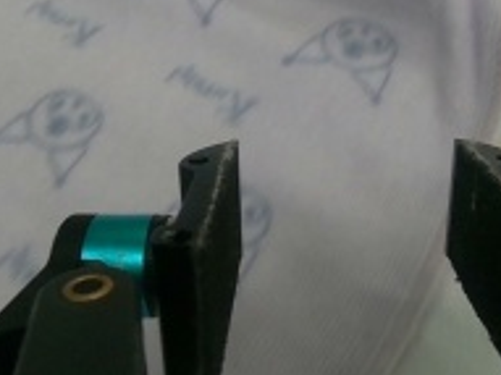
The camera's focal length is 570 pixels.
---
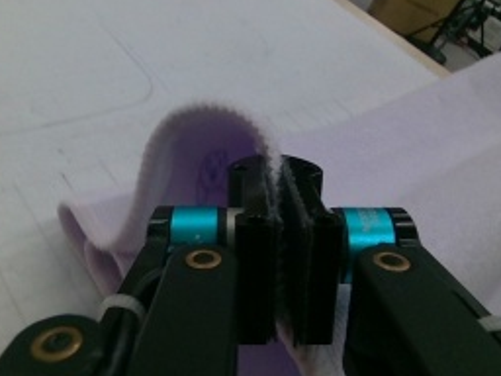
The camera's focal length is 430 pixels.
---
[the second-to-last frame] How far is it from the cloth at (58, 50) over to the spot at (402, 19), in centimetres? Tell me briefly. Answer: Close to 10.0 cm.
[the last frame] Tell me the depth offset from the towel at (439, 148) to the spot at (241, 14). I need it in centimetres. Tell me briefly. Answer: By about 12.5 cm.
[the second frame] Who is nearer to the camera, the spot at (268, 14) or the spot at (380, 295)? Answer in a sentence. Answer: It's the spot at (380, 295).
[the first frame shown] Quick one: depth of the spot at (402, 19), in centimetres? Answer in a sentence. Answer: I'd estimate 15.8 cm.
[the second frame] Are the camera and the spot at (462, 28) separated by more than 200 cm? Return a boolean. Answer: True
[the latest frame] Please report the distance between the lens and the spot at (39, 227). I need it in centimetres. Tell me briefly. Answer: Depth: 16.2 cm.
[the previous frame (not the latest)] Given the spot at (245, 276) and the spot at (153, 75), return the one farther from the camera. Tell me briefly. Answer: The spot at (153, 75).
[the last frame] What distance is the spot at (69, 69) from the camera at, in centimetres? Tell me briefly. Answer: Roughly 23.4 cm.
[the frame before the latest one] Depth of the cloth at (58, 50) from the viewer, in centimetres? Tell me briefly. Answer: Estimated at 16.9 cm.
